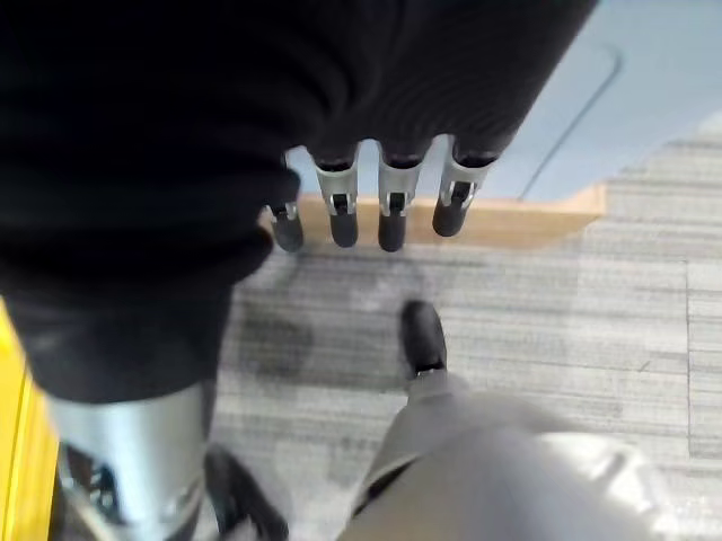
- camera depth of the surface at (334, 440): 62.9 centimeters
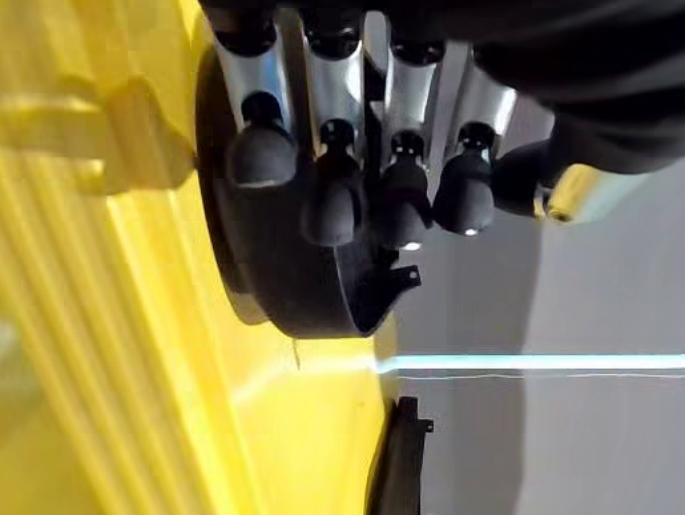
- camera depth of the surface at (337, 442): 32.1 centimeters
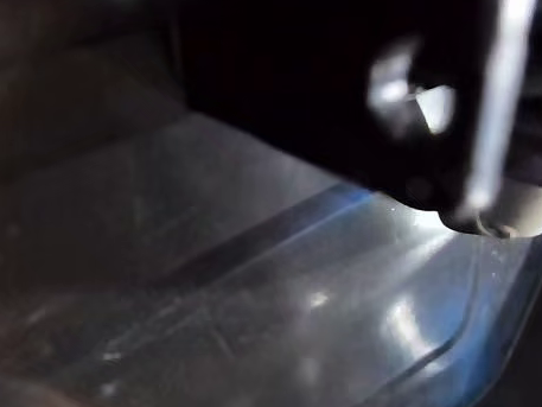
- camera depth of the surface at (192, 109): 8.8 centimeters
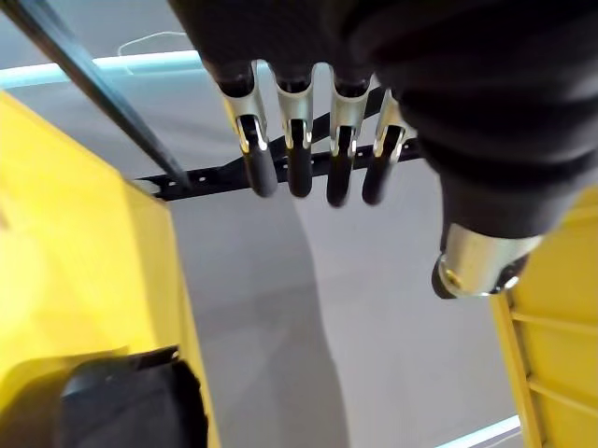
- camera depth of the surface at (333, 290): 86.7 centimeters
